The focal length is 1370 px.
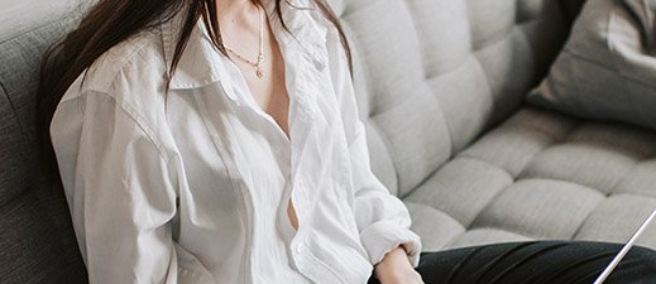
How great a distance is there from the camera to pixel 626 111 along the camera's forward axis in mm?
2268

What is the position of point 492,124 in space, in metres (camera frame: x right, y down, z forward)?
(0.29, -0.03, 2.37)

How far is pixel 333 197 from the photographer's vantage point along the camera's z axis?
1.59m

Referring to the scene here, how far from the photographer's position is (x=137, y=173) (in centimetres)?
134

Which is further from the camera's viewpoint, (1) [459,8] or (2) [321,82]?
(1) [459,8]

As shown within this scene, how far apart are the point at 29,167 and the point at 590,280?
2.21 feet

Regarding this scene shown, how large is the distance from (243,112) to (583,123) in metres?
1.04

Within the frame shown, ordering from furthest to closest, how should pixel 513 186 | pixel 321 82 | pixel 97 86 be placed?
pixel 513 186
pixel 321 82
pixel 97 86

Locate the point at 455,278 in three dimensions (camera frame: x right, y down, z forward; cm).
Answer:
(16, 17, 173)

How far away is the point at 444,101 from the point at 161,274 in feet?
3.02

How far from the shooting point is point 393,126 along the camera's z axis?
207 cm

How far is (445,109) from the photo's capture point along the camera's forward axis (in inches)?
87.1

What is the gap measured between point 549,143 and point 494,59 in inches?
7.0

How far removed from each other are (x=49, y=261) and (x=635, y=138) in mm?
1140

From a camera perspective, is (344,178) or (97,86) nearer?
(97,86)

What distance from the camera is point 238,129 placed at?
1450mm

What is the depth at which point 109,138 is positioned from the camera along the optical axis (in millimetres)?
1355

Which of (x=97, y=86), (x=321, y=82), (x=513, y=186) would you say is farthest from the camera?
(x=513, y=186)

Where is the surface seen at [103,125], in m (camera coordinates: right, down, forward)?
(-0.22, -0.02, 1.36)

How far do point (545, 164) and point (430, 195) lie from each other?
210 millimetres

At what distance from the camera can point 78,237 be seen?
55.8 inches

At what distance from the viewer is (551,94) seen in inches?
92.0
